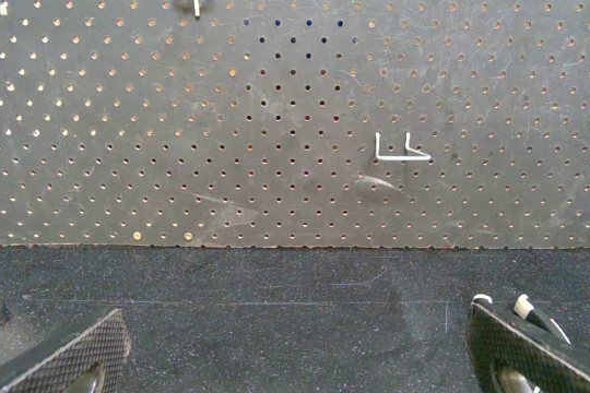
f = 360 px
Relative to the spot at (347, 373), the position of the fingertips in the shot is higher.
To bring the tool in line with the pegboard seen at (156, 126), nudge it left.
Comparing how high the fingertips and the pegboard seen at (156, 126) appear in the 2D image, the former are lower.
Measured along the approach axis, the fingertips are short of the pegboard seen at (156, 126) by 9.3 in.
